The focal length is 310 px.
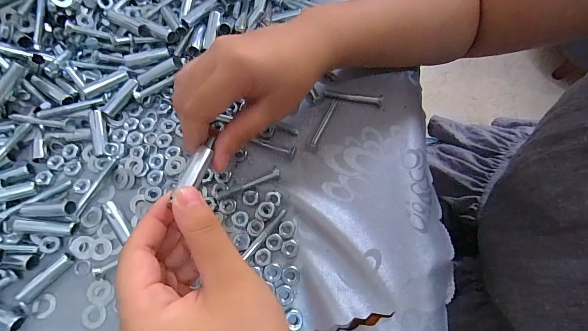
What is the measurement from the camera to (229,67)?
177mm

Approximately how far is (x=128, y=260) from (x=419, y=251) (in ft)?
0.671

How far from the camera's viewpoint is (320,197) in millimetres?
255

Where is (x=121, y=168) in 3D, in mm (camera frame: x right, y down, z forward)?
(-144, 2, 257)

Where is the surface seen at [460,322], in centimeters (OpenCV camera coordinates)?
(19.1, 18.1, 35.3)

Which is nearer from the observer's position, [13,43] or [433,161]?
[13,43]

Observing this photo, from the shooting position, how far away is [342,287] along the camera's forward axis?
22.9 centimetres

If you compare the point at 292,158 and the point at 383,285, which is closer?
the point at 383,285

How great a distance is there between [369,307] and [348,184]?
9.5 cm

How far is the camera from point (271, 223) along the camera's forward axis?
240 mm

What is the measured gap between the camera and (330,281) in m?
0.231

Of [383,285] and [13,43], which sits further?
[13,43]

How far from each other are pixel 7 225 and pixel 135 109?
131 millimetres

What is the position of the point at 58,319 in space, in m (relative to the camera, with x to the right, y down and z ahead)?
(-0.168, 0.110, 0.219)

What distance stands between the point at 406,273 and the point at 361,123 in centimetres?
13.4

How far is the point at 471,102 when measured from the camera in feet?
3.963

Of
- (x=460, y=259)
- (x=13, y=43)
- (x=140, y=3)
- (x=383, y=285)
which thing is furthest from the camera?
(x=460, y=259)

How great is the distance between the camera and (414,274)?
0.237m

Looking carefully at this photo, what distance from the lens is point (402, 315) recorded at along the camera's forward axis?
0.737ft

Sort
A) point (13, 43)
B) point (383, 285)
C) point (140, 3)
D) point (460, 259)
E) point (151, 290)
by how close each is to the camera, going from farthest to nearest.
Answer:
point (460, 259) > point (140, 3) > point (13, 43) > point (383, 285) > point (151, 290)

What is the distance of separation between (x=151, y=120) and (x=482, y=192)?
1.247 feet

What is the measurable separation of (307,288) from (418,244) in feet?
0.313

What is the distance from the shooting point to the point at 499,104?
1190 mm
